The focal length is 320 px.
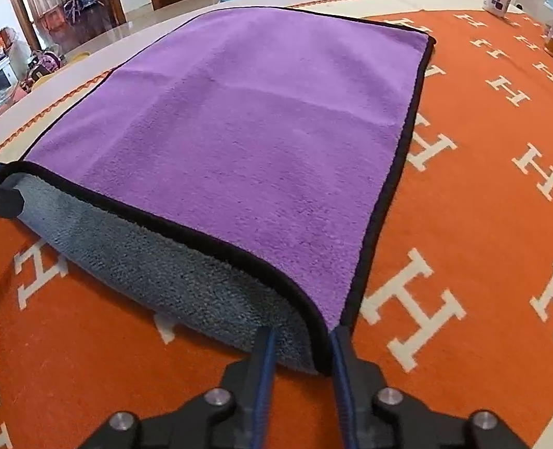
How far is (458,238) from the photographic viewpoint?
158mm

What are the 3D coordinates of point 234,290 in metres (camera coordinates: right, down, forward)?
(-0.018, 0.027, 0.130)

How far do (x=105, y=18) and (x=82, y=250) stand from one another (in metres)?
3.554

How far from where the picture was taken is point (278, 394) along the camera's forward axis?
122 millimetres

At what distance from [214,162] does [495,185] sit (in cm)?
18.6

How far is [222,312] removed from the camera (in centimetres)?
13.1

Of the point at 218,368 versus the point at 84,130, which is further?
the point at 84,130

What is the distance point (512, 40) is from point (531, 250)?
0.437 meters

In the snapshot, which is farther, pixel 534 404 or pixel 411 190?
pixel 411 190

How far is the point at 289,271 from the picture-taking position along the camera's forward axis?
14.8 cm

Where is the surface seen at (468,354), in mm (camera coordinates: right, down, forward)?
(92, 62, 124)

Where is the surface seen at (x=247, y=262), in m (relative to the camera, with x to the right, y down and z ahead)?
(-0.011, 0.014, 0.120)

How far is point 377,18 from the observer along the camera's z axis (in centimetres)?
32.7

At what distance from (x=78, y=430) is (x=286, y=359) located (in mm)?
115

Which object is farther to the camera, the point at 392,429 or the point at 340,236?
the point at 340,236

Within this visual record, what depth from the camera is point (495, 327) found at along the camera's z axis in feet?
0.423

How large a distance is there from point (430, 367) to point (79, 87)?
38.8cm

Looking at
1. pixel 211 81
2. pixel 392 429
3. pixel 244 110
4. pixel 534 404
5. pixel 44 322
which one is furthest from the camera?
pixel 211 81

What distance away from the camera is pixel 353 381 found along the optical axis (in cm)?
7.9

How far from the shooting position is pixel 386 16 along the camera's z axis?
1.097ft

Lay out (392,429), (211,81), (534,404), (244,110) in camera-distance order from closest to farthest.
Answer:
1. (392,429)
2. (534,404)
3. (244,110)
4. (211,81)

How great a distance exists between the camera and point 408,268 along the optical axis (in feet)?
0.492

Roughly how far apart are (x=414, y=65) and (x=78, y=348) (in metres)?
0.334
